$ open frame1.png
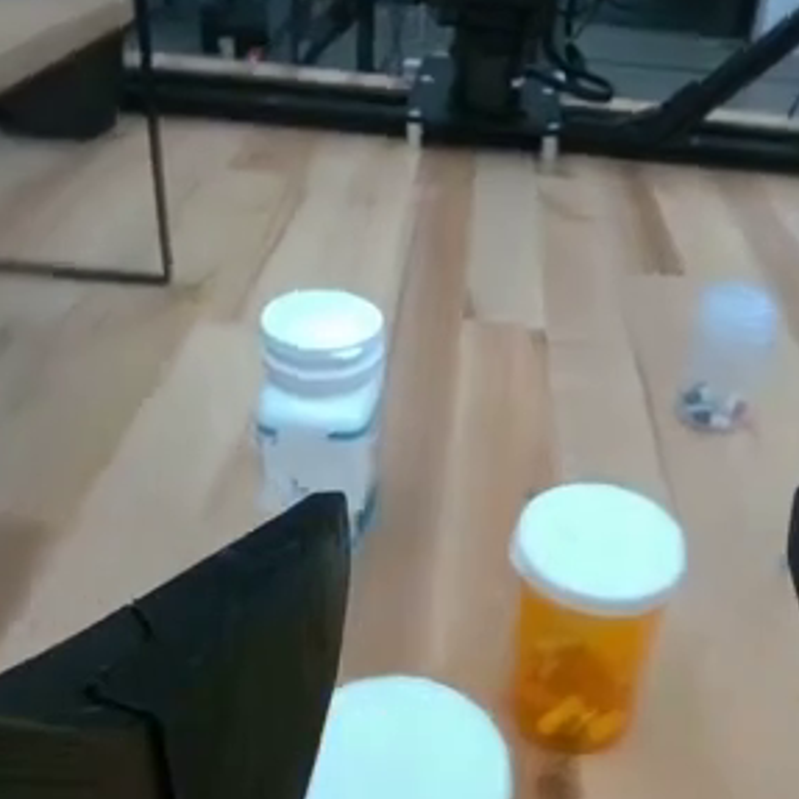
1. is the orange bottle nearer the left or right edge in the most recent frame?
right
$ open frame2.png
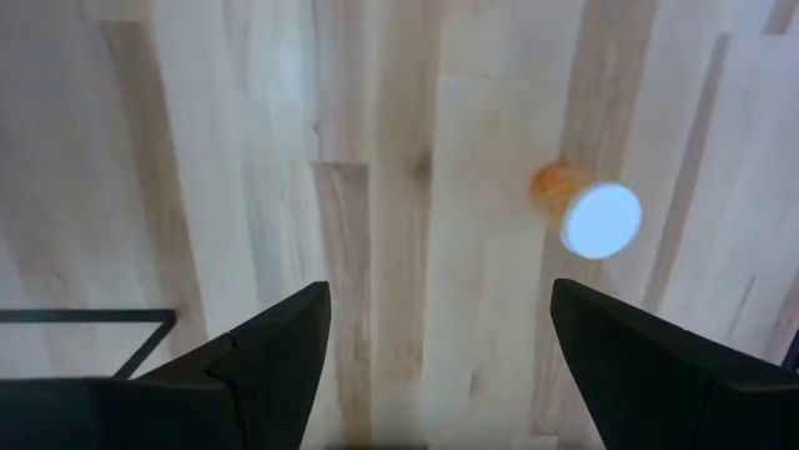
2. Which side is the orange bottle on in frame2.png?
right
